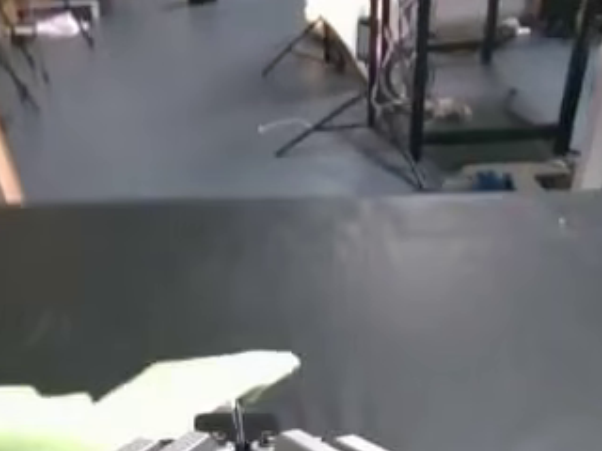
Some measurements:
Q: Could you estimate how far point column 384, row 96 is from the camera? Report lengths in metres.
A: Approximately 2.261 m.
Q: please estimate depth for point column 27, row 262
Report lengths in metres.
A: Roughly 0.481 m.
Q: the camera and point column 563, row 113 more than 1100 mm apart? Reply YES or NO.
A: YES.
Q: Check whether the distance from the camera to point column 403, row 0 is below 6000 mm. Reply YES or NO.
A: YES.
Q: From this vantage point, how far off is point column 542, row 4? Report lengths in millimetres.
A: I'd estimate 3477 mm.
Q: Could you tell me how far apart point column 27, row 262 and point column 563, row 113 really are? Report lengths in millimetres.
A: I'd say 2070 mm.
